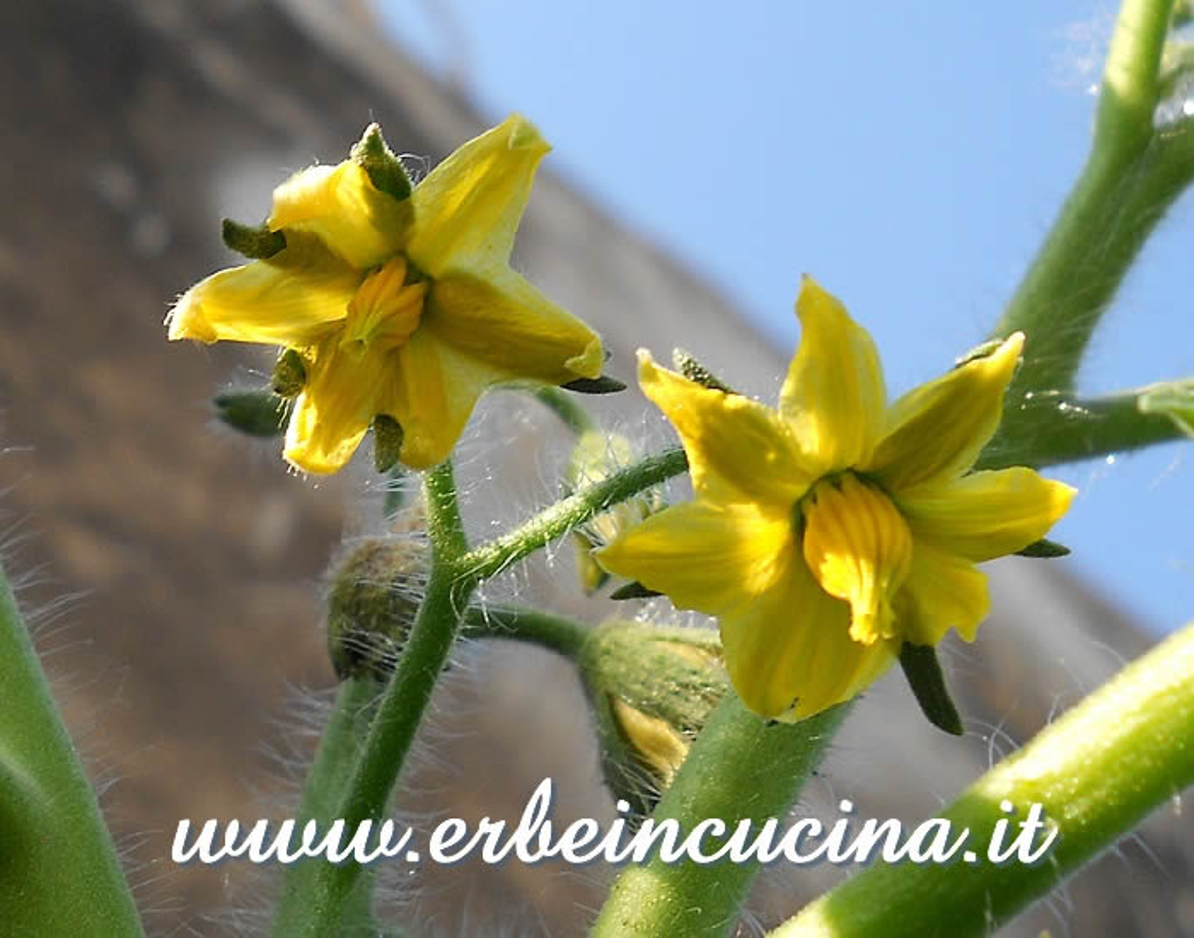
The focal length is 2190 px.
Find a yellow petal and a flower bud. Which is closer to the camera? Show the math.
Yellow petal: pixel (833, 384), depth ≈ 10.0 cm
Flower bud: pixel (649, 701), depth ≈ 12.8 cm
Compare the depths: 10.0 < 12.8
Answer: yellow petal
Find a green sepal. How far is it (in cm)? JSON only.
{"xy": [930, 686], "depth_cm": 10.2}
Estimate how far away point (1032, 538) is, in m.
0.10
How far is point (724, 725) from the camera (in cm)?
11.3
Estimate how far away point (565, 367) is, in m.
0.10
